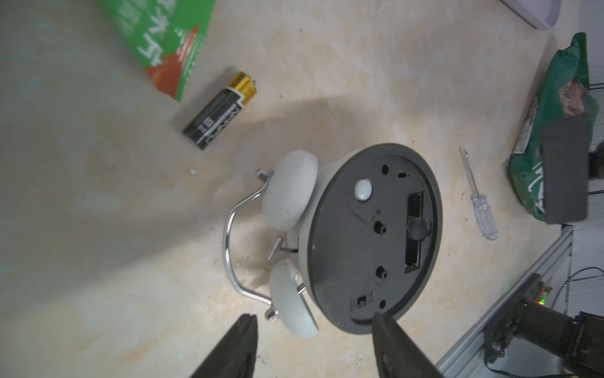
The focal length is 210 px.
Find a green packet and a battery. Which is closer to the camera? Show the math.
Green packet: pixel (162, 28), depth ≈ 8.0 cm
Battery: pixel (229, 101), depth ≈ 12.1 cm
Compare the depths: 8.0 < 12.1
Closer to the camera: green packet
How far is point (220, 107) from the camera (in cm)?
12.0
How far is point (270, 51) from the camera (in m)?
0.138
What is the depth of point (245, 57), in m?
0.131
